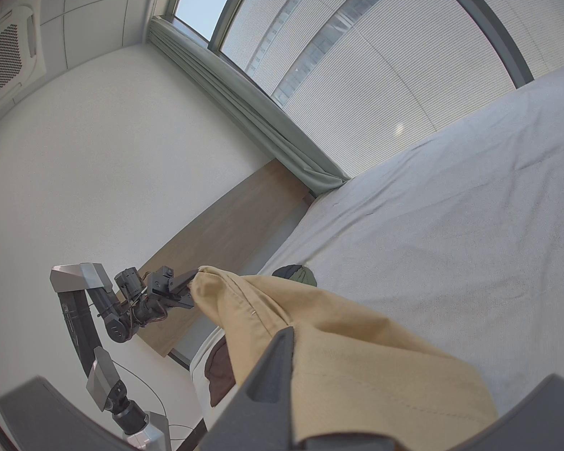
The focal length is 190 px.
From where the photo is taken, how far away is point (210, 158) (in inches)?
49.63

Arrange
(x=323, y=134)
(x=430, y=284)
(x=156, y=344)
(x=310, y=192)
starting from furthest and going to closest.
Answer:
(x=310, y=192)
(x=323, y=134)
(x=156, y=344)
(x=430, y=284)

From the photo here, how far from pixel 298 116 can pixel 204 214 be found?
958 mm

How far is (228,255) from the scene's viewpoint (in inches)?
41.80

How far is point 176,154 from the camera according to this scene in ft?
3.764

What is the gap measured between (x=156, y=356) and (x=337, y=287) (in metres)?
0.971

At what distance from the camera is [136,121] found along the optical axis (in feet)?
3.455

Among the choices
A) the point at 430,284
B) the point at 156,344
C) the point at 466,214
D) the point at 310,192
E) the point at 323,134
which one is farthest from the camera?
the point at 310,192

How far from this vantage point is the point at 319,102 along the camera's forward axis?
3.700 feet

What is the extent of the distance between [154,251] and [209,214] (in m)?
0.384

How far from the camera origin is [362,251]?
0.492 metres

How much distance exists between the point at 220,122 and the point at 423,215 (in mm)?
1548

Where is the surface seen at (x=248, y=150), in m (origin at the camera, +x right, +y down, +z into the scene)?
(-0.270, -0.601, 1.442)

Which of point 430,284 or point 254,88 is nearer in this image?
point 430,284

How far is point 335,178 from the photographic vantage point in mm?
1280

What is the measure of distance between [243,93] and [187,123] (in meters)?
0.481

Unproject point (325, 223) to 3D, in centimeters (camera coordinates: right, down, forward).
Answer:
(21.0, -1.0, 88.8)

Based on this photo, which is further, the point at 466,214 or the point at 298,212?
the point at 298,212

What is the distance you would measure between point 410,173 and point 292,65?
108.1 centimetres

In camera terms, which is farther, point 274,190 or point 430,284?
point 274,190

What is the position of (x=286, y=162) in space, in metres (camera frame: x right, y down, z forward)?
(0.029, -0.463, 1.346)

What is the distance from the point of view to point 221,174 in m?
1.264

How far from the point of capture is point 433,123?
2.642ft
